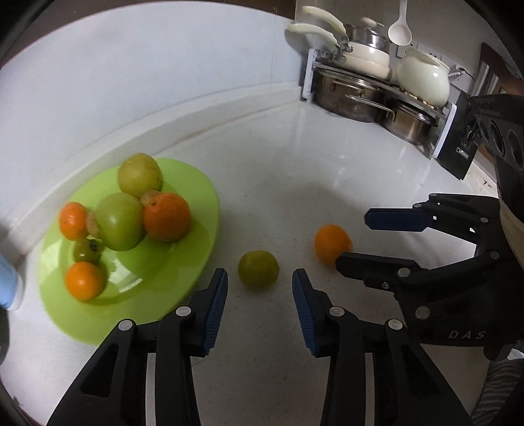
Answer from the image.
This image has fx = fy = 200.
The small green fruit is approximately 30 mm in width.
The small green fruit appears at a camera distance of 134 mm.
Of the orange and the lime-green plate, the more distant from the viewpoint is the lime-green plate.
